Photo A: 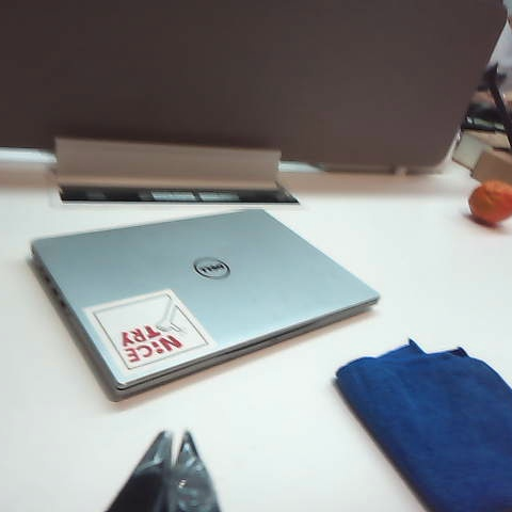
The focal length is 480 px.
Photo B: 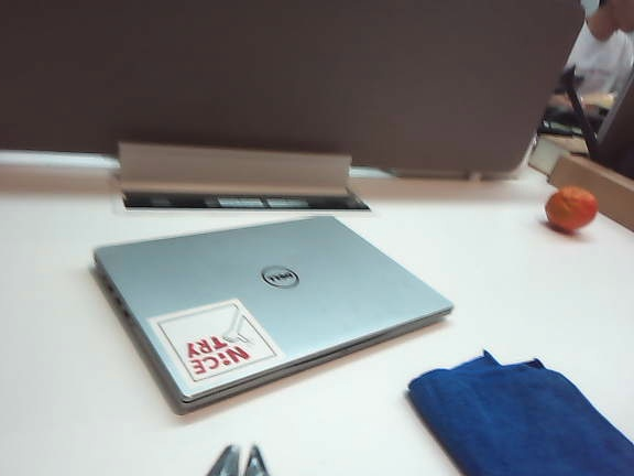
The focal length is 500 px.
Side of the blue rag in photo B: right.
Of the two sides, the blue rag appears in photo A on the right.
